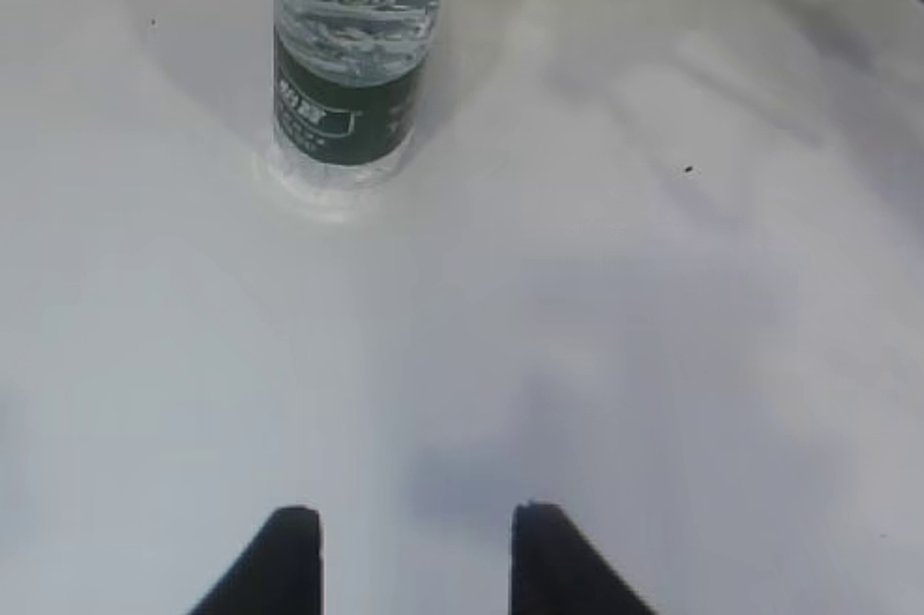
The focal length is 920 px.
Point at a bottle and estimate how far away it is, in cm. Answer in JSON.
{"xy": [358, 42], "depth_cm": 30.9}
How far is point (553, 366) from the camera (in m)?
0.386
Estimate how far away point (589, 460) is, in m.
0.374
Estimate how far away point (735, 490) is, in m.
0.379
